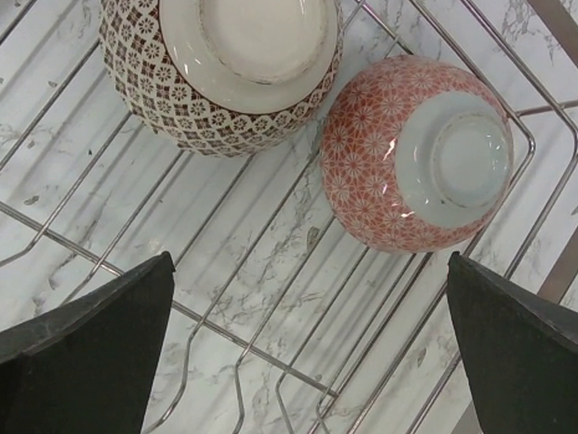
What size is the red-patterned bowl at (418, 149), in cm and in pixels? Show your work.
True size ≈ 10.5 cm
Edge pixels: (417, 57), (417, 251)
Apparent size = 251 - 57 = 194 px
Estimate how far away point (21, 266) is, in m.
0.246
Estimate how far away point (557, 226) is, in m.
0.384
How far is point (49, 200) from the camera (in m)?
0.247
